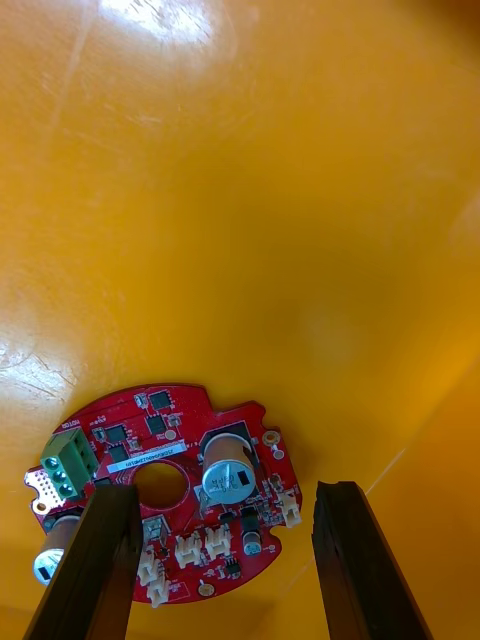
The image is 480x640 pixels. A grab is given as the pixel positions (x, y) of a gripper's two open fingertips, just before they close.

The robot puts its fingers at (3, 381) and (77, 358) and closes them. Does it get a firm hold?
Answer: No

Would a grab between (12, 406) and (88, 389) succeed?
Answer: No

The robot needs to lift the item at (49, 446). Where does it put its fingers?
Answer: [[26, 471], [119, 441]]

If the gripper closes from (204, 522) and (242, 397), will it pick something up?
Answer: Yes

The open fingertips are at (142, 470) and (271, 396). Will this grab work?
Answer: No

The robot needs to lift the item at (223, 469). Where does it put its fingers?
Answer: [[168, 471], [282, 452]]

